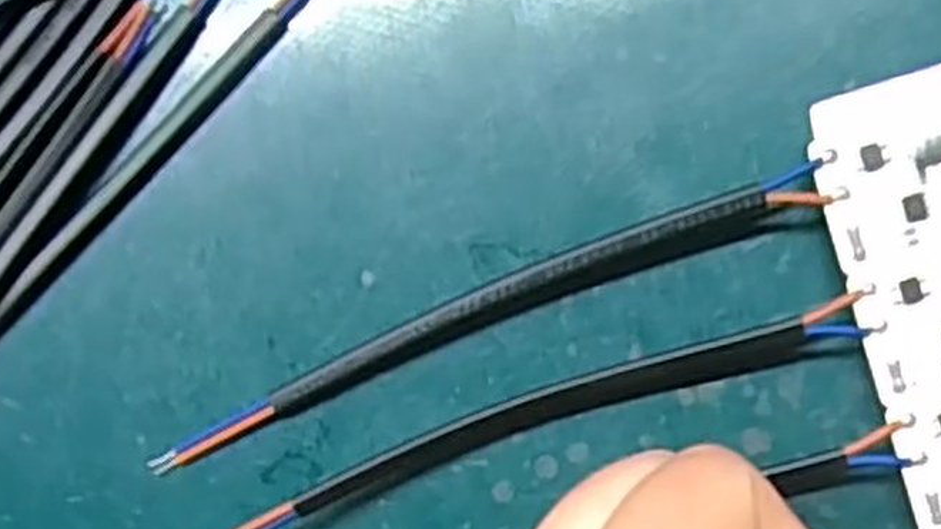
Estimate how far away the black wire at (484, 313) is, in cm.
21.6
